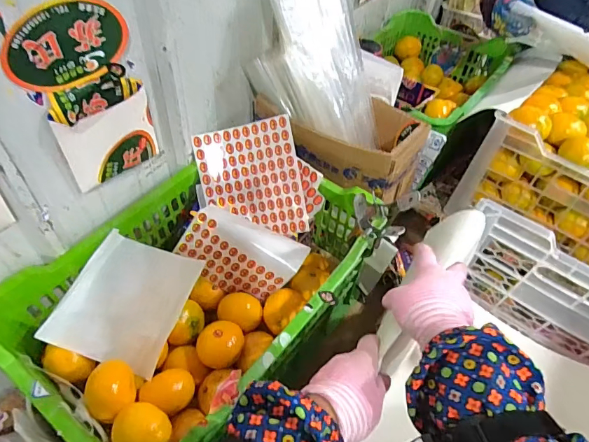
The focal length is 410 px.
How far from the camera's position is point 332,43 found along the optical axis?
2.041 feet

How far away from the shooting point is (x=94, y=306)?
54.0cm

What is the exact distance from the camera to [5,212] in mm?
452

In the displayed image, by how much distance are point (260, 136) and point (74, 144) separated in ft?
0.886

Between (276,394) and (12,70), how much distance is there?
0.383m

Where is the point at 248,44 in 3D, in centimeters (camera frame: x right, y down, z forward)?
(-7.3, -28.2, 65.6)

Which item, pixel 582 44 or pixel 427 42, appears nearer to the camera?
pixel 582 44

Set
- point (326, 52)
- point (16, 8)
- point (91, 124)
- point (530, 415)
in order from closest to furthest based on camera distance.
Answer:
point (530, 415) < point (16, 8) < point (91, 124) < point (326, 52)

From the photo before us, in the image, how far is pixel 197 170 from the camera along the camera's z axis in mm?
669

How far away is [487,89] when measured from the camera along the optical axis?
0.859 m

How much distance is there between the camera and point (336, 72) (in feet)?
2.087

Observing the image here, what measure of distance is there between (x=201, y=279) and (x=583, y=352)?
0.575m

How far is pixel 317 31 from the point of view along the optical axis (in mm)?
602

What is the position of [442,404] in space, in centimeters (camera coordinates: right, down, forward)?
(12.2, 15.1, 33.7)

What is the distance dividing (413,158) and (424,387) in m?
0.422

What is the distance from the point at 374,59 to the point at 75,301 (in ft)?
1.975

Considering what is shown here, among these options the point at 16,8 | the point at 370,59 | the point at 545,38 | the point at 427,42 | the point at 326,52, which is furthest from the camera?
the point at 427,42

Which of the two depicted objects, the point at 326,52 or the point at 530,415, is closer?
the point at 530,415

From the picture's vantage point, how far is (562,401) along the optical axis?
0.547 metres

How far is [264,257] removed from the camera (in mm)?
596

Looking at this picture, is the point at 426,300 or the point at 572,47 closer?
the point at 426,300

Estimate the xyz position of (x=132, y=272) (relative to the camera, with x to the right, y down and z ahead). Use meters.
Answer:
(-0.222, 0.070, 0.560)

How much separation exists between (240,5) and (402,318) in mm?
490
